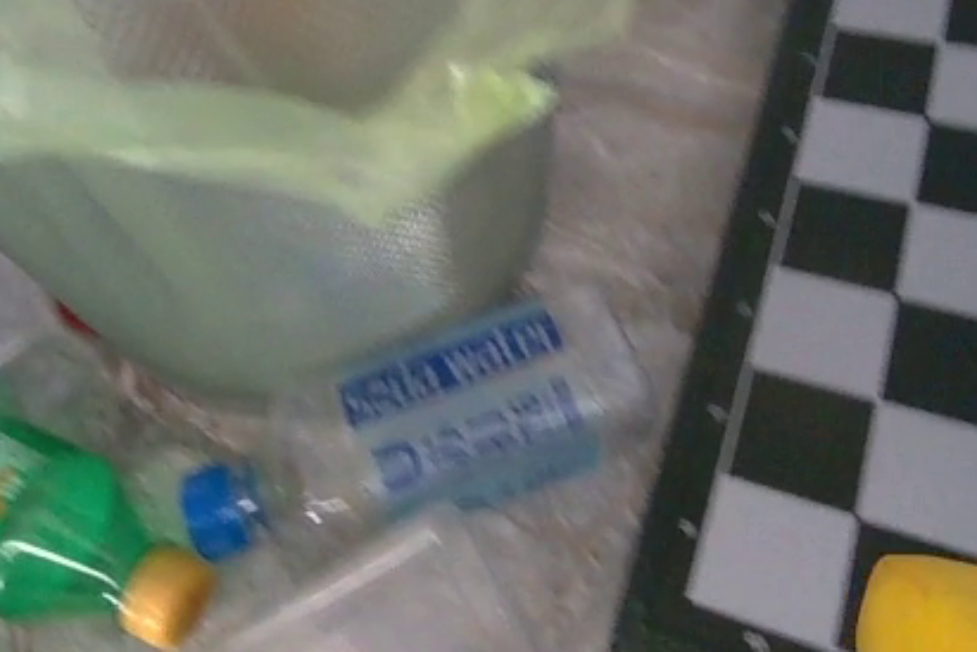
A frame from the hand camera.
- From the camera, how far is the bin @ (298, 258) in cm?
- 26.1 centimeters
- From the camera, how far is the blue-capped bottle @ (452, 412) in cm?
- 29.9 centimeters
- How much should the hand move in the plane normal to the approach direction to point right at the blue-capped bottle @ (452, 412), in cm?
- 1.8 centimeters to the right / 10.1 centimeters down
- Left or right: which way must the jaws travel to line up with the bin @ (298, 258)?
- left
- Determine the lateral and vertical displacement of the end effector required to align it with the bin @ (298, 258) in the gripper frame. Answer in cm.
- 2.8 centimeters to the left / 3.9 centimeters down
